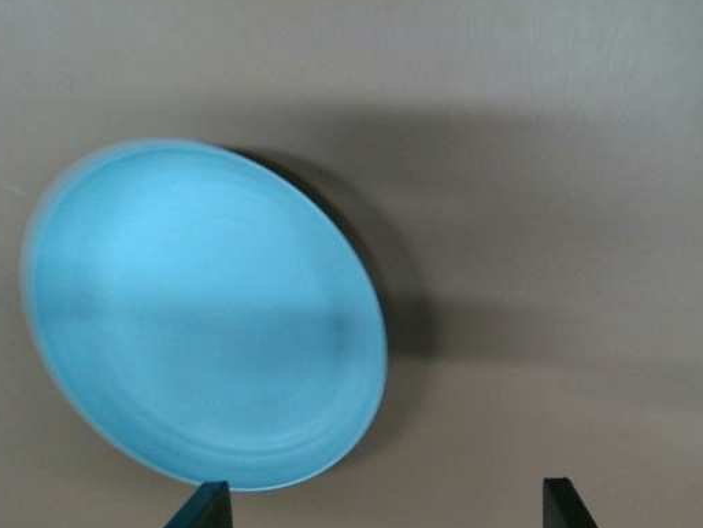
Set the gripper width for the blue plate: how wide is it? ~0.211 m
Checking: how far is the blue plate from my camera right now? ~0.303 m
